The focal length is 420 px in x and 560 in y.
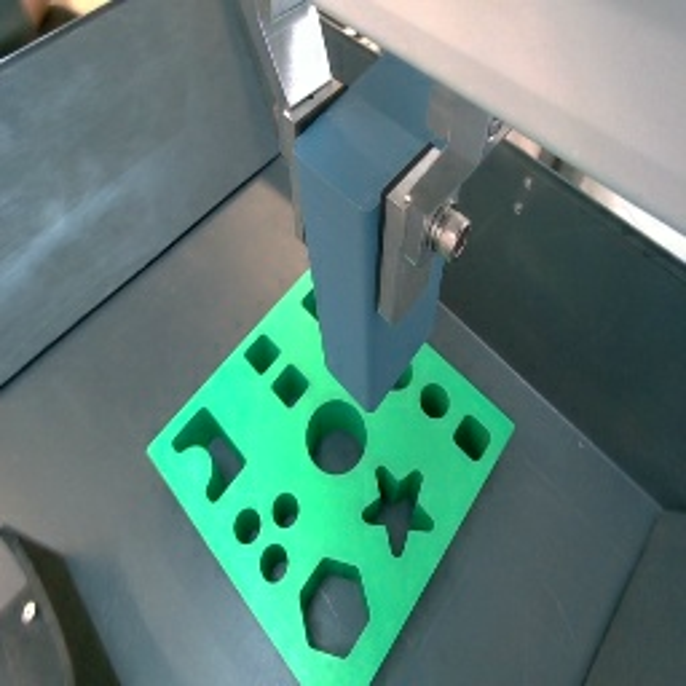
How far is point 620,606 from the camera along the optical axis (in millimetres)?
340

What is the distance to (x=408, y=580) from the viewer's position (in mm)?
315

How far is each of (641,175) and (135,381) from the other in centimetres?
47.0

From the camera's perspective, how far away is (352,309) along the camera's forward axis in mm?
150

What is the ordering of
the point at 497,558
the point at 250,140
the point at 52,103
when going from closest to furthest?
the point at 497,558 < the point at 52,103 < the point at 250,140

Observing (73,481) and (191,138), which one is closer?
(73,481)

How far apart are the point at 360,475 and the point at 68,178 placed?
40.6 centimetres

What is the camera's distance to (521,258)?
0.374 m

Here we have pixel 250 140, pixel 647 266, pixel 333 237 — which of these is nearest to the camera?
pixel 333 237

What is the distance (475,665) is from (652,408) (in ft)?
0.709

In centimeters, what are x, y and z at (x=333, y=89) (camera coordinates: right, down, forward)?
(-0.1, -6.0, 13.2)

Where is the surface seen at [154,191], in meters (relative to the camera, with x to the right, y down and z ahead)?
(-0.222, -0.139, 0.510)

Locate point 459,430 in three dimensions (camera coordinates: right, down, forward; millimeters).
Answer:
(114, 60, 385)

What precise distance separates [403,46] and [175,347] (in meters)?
0.433

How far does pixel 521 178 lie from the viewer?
1.105 feet

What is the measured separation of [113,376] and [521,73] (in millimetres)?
475

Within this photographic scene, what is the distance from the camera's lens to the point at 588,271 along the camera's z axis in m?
0.333

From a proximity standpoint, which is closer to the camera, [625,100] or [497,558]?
[625,100]

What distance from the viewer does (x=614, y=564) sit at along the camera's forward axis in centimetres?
36.2

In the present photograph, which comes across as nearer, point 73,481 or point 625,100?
point 625,100

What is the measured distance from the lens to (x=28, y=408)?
44.0cm

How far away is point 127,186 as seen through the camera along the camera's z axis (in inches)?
19.50

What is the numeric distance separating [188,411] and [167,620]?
0.440 feet
